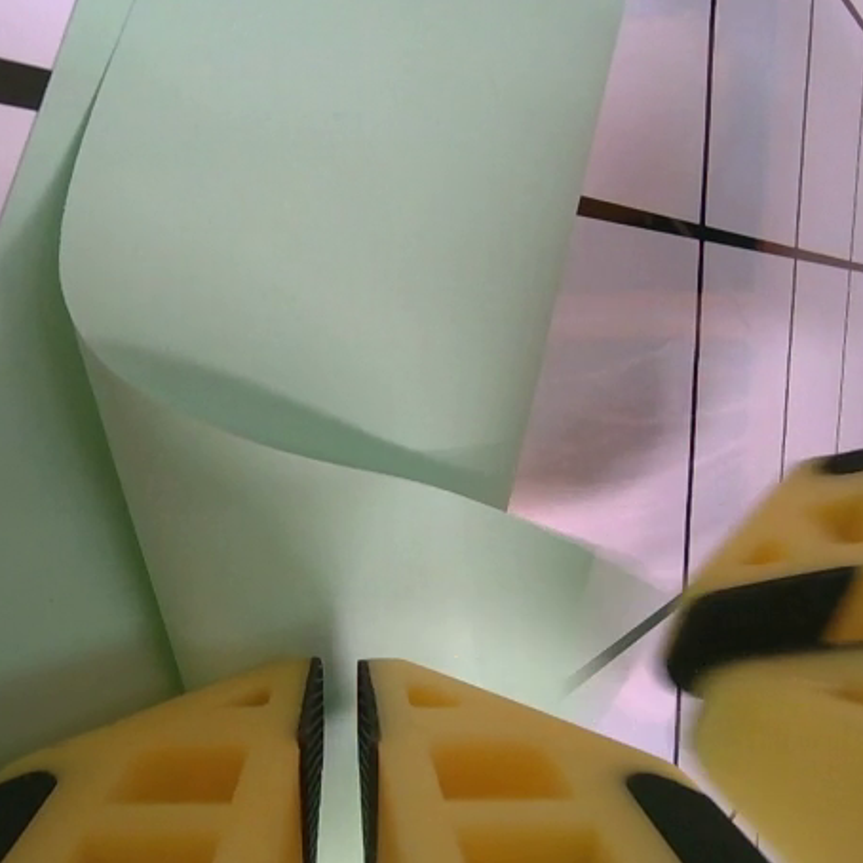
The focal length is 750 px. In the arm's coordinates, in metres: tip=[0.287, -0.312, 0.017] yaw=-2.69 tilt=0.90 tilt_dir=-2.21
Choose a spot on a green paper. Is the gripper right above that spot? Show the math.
Green paper: pixel (322, 185)
Where the gripper would land: (310, 680)
Error right in the picture ≈ 0.005 m
Error up in the picture ≈ 0.063 m
Picture right, in the arm's axes = (cos(yaw), sin(yaw)) = (cos(-2.69), sin(-2.69)) = (-0.900, -0.436)
Picture up, in the arm's axes = (-sin(yaw), cos(yaw)) = (0.436, -0.900)
Move = error right * picture right + error up * picture up = 0.005 * (-0.900, -0.436) + 0.063 * (0.436, -0.900) = (0.023, -0.059) m
Goal = tip + move = (0.287, -0.312) + (0.023, -0.059) = (0.310, -0.371) m
Distance to move = sqrt(0.023^2 + (-0.059)^2) = 0.063 m
Lined up (within 0.02 m)? 0.063 >= 0.02, so no
